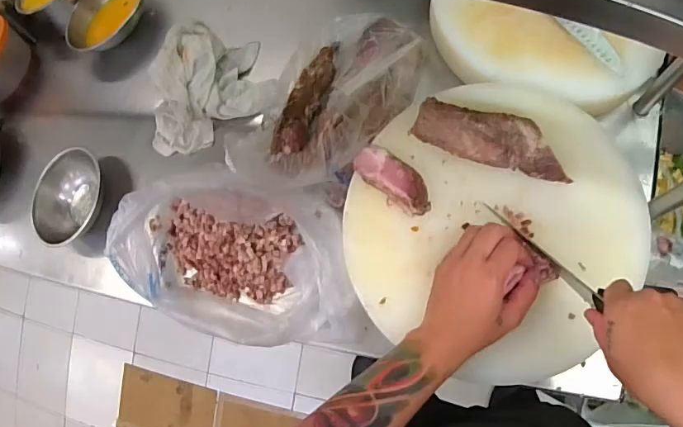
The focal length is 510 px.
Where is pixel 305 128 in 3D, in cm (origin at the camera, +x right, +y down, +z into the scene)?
(-5.5, -12.1, 72.5)

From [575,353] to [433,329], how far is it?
183mm

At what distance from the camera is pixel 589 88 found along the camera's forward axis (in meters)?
0.607

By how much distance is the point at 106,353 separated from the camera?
150.6cm

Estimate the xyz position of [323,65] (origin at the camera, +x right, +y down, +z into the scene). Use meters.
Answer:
(-0.036, -0.211, 0.719)

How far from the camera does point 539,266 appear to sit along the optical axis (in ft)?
1.710

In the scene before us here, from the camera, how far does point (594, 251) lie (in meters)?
0.536

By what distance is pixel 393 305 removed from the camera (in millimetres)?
561

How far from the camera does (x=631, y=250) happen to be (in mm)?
526

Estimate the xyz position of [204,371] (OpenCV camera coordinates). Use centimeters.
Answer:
(-44.3, 45.5, 148.7)

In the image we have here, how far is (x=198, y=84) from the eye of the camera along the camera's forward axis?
770 mm

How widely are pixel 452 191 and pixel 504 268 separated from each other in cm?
13.2

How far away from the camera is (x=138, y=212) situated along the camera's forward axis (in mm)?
644

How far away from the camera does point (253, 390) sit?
1467 mm

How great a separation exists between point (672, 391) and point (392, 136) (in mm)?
425

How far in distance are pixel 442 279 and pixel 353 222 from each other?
0.138m
